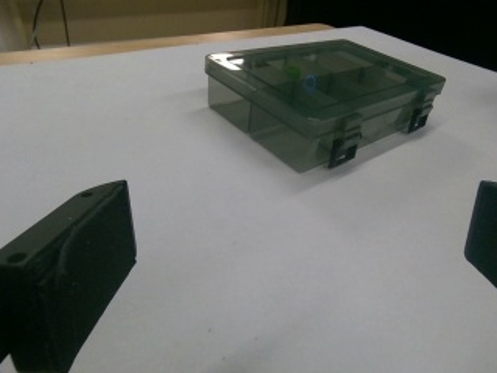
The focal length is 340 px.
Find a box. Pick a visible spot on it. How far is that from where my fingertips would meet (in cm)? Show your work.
Where the fingertips would meet: at (293, 192), depth ≈ 11.2 cm
Box: at (322, 97), depth ≈ 26.7 cm
Forward = object depth - fingertip depth = 26.7 - 11.2 = 15.5 cm
Right of the fingertips ≈ 3.6 cm
Down from the fingertips ≈ -7.3 cm
Total distance = √(forward² + right² + down²) = √(15.5² + 3.6² + (-7.3)²) = 17.5 cm
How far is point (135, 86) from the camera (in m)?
0.34
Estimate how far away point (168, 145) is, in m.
0.26
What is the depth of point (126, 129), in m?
0.27
